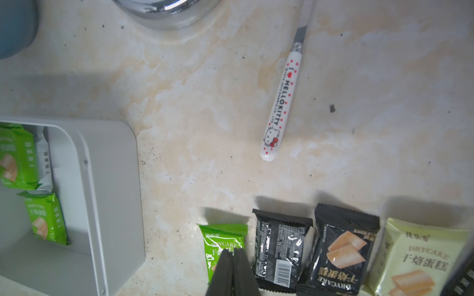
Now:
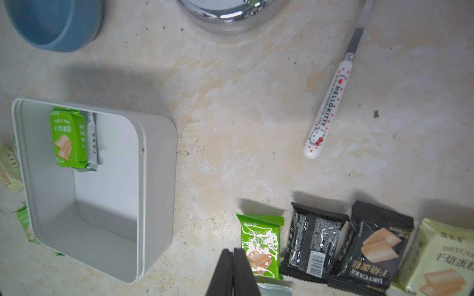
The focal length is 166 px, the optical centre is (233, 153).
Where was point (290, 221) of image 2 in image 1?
[255, 229]
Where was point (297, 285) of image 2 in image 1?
[268, 295]
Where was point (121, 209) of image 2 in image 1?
[82, 227]
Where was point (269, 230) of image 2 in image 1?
[233, 240]
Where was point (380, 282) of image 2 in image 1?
[349, 288]
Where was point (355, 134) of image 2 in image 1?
[312, 132]
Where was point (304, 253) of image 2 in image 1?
[270, 263]
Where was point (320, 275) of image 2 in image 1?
[288, 285]
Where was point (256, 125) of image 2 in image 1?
[211, 128]
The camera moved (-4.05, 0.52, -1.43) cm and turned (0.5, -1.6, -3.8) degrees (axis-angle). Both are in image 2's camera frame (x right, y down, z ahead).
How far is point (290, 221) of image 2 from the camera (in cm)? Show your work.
Same point in image 1: (255, 229)
Lens distortion: small, but non-square pixels can throw off triangulation
Depth: about 18.6 cm
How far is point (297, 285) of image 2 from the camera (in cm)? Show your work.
Same point in image 1: (268, 295)
Lens distortion: small, but non-square pixels can throw off triangulation
Depth: about 19.8 cm
